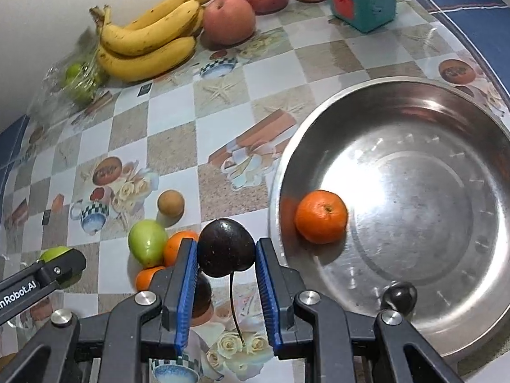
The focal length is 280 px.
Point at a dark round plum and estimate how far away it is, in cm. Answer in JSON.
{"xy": [226, 248], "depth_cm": 11.8}
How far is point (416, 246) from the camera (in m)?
0.175
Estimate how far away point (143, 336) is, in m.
0.064
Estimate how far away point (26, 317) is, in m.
0.292
